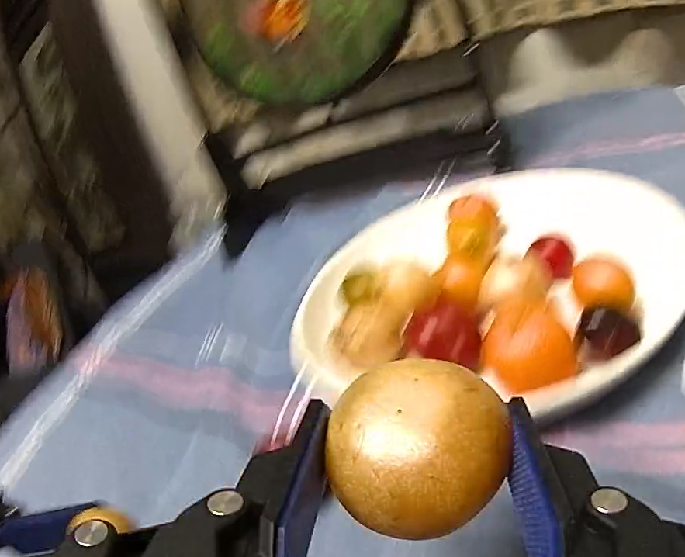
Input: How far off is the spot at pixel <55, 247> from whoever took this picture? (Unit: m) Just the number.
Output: 1.923
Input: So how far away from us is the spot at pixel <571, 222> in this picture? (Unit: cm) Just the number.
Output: 31.6
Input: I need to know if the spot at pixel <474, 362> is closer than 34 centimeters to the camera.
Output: Yep.
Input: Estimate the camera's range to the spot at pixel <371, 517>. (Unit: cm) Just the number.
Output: 9.9
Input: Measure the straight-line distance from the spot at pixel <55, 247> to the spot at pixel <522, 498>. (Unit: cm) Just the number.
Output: 230.4
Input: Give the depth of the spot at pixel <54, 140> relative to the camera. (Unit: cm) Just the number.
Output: 158.6
